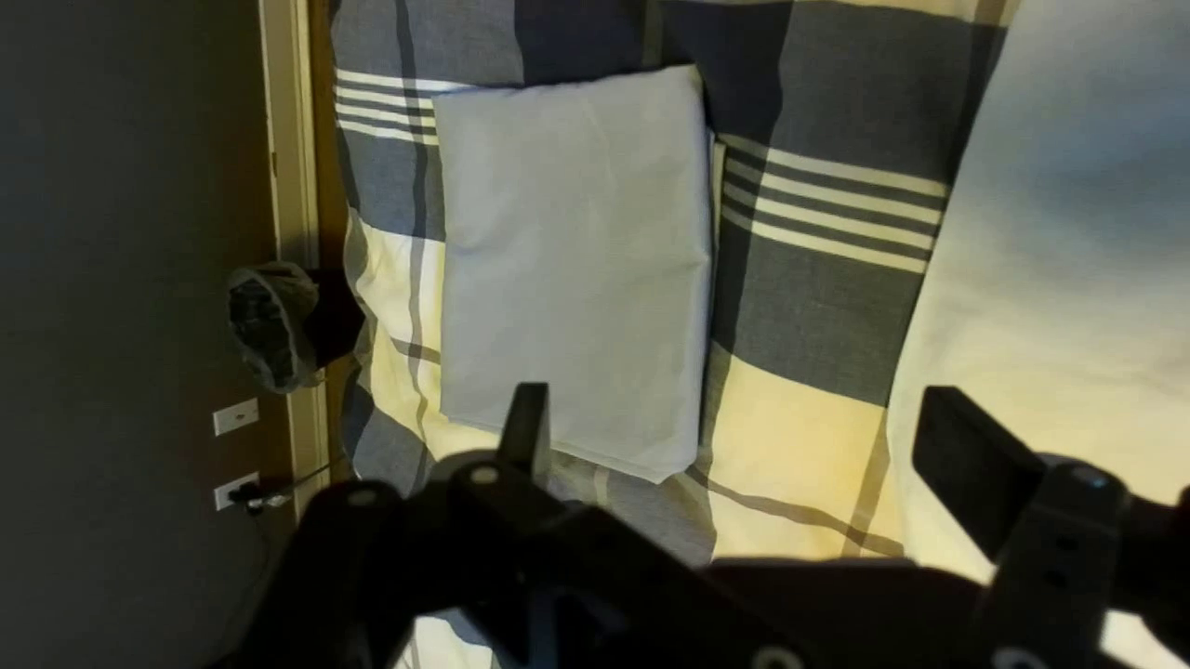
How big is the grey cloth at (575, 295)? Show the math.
Real span ≈ 20.1 cm
Edge pixels: (570, 84), (579, 456)
Span in pixels = √((579 − 570)² + (456 − 84)²) = 372 px
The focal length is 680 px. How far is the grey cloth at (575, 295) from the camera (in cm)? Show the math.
Distance = focal length × real span ÷ span in pixels = 680 × 20.1 ÷ 372 = 36.7 cm
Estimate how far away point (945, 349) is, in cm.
26.0
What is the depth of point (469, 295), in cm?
42.1
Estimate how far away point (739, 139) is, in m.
0.314
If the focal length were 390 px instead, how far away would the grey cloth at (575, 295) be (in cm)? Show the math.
Distance = focal length × real span ÷ span in pixels = 390 × 20.1 ÷ 372 = 21.1 cm
